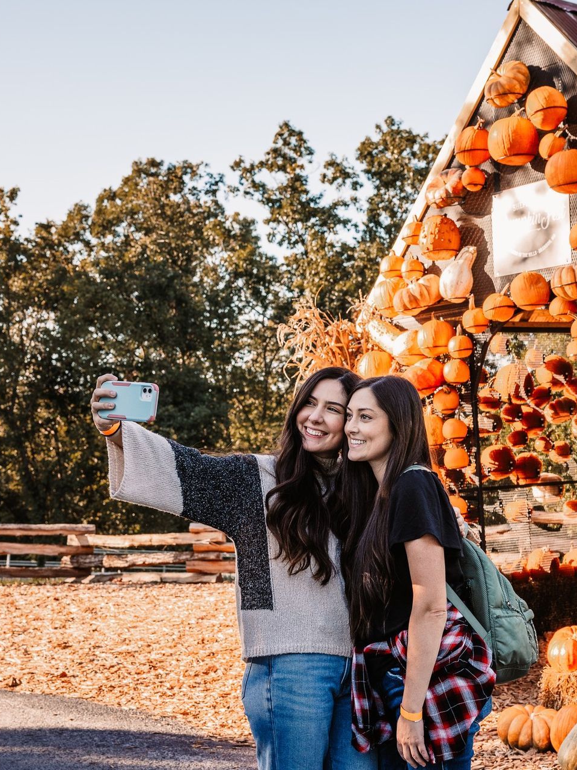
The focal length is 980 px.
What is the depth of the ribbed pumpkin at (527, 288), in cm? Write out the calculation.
Opposite edges: (509, 290), (550, 290)
Actual size ≈ 28.3 cm
Size in pixels = 550 − 509 = 41 px
Distance from the camera = focal length × actual size / size in pixels = 980 × 28.3 / 41 = 676.4 cm
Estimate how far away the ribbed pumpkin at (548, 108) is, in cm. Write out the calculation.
Opposite edges: (546, 85), (546, 131)
Actual size ≈ 30.6 cm
Size in pixels = 131 − 85 = 46 px
Distance from the camera = focal length × actual size / size in pixels = 980 × 30.6 / 46 = 651.9 cm
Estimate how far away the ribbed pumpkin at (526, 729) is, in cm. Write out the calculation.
Opposite edges: (496, 726), (550, 726)
Actual size ≈ 32.1 cm
Size in pixels = 550 − 496 = 54 px
Distance from the camera = focal length × actual size / size in pixels = 980 × 32.1 / 54 = 582.6 cm
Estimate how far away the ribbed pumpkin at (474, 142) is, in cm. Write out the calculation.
Opposite edges: (479, 119), (479, 165)
Actual size ≈ 33.5 cm
Size in pixels = 165 − 119 = 46 px
Distance from the camera = focal length × actual size / size in pixels = 980 × 33.5 / 46 = 713.7 cm
